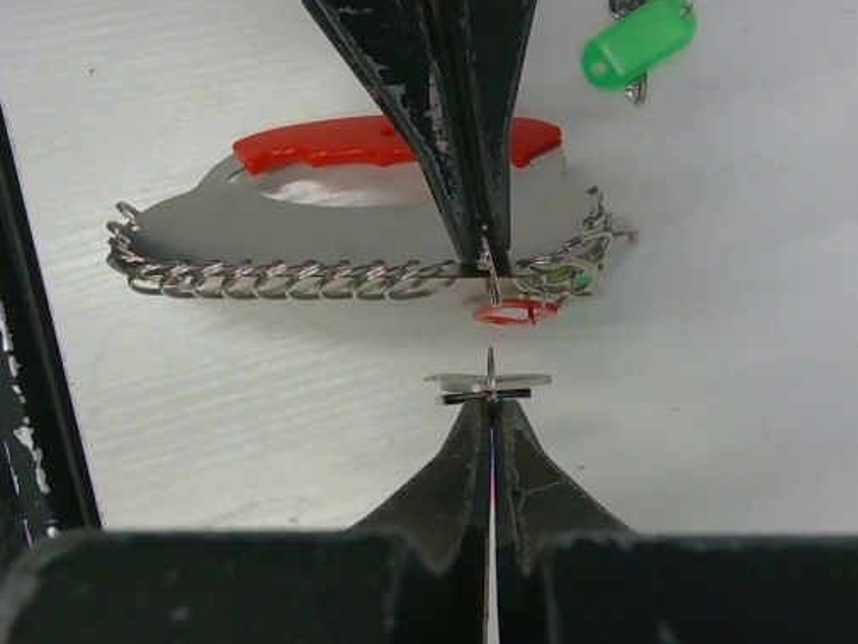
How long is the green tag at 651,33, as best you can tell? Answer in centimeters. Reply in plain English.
I'd say 4.7 cm.
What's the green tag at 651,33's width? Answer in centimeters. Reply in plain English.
It measures about 2.0 cm.
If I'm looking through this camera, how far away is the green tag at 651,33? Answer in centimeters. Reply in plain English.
Approximately 24.8 cm.
